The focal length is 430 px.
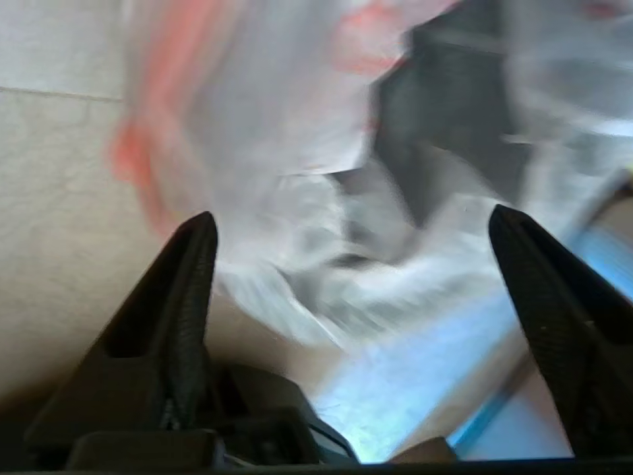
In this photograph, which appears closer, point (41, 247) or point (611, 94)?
point (611, 94)

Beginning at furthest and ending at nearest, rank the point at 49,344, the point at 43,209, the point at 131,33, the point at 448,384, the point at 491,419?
the point at 491,419 > the point at 448,384 > the point at 49,344 > the point at 43,209 > the point at 131,33

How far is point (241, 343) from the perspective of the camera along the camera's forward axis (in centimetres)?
63.6

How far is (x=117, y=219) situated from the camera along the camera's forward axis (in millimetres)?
439

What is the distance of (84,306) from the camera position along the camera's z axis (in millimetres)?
486

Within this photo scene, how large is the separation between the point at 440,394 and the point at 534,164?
96.3 centimetres

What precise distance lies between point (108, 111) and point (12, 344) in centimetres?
30.0

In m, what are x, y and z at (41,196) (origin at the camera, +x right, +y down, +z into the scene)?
(-0.255, -0.038, 0.396)

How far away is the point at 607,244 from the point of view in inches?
26.18

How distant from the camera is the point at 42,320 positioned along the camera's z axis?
1.560 ft

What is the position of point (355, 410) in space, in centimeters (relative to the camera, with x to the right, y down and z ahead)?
(8.5, 38.2, 94.4)

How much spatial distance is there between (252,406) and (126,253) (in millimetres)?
235

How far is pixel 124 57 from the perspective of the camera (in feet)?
1.168

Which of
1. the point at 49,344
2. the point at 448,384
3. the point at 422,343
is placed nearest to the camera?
the point at 49,344

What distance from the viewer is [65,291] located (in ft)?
1.526

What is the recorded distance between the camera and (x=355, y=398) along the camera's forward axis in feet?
2.980

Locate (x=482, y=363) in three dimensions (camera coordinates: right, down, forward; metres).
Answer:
(0.415, 0.316, 1.069)

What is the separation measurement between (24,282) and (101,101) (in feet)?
0.700

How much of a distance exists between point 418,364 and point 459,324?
129mm

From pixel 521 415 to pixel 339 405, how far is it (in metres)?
0.601

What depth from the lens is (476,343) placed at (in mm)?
991

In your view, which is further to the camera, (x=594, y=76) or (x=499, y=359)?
(x=499, y=359)

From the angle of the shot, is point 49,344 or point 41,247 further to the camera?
point 49,344
